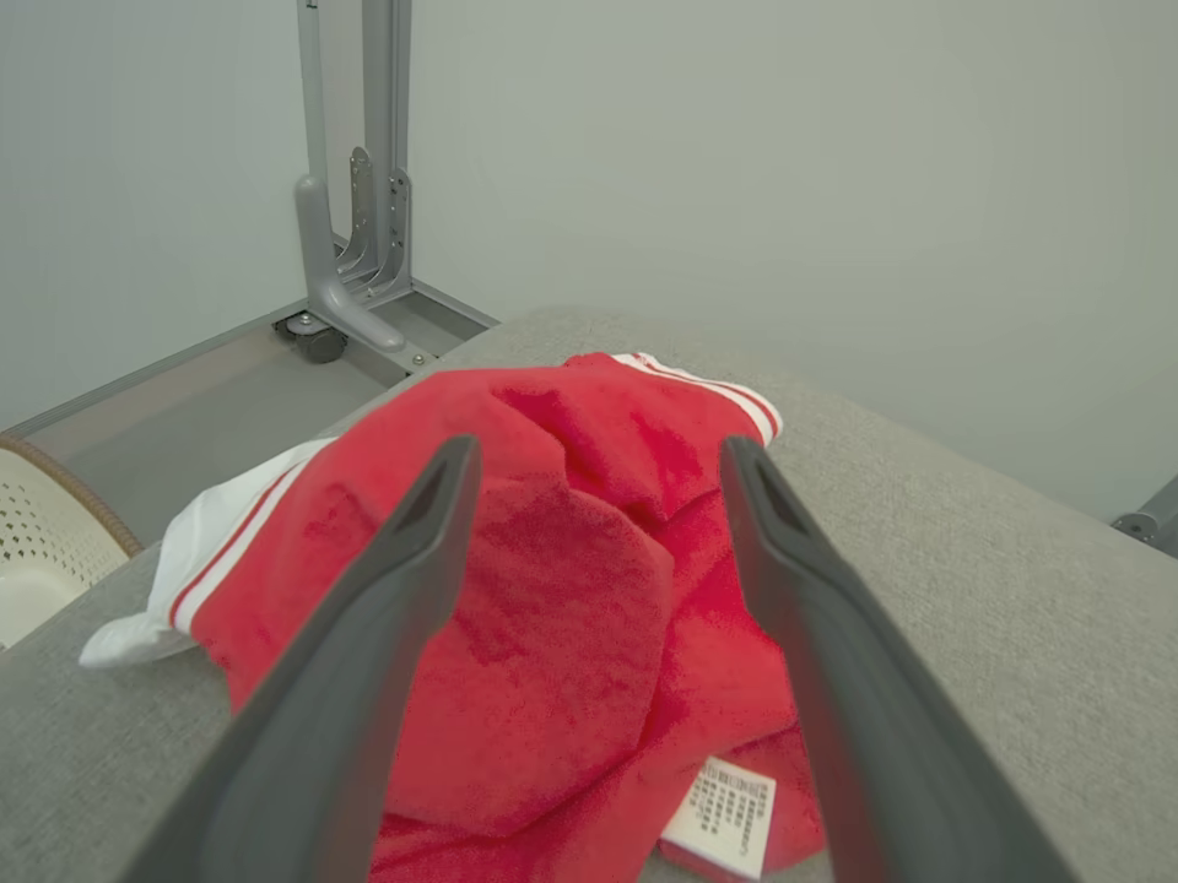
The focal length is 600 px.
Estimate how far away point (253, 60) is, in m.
0.571
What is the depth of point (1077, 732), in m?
0.209
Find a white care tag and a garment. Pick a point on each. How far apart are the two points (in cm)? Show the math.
White care tag: pixel (717, 825), depth: about 15.3 cm
Garment: pixel (603, 666), depth: about 14.8 cm
Difference across the image: about 5.3 cm
Depth difference = 15.3 - 14.8 = 0.5 cm
Distance = sqrt(difference across the image^2 + depth difference^2) = sqrt(5.3^2 + 0.5^2) = 5.3 cm
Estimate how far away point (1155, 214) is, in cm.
42.8
